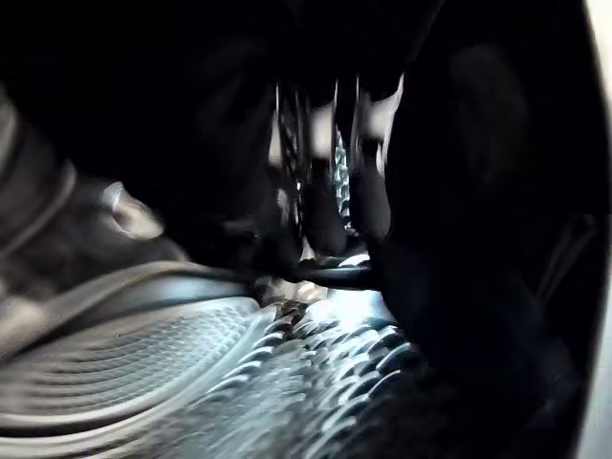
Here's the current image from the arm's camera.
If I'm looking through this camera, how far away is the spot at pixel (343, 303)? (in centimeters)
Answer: About 7.5 centimetres
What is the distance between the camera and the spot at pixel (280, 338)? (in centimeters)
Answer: About 7.5 centimetres
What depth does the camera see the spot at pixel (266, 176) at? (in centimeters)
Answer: About 9.0 centimetres
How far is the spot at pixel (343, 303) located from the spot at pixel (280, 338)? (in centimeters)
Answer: About 1.8 centimetres
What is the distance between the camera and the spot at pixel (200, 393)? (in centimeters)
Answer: About 9.5 centimetres
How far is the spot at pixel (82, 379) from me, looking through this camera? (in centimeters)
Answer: About 7.8 centimetres
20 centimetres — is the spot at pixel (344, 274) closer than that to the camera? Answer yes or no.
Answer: Yes
